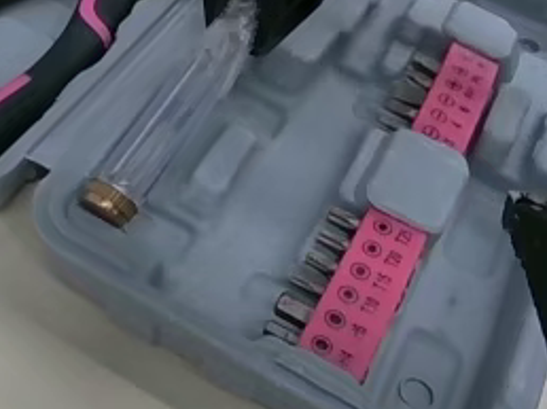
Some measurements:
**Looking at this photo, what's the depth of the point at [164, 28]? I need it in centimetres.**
23.9 centimetres

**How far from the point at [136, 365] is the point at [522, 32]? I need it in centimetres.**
18.0 centimetres

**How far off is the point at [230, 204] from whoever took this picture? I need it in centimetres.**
21.3 centimetres

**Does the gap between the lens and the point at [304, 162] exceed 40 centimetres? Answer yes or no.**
No

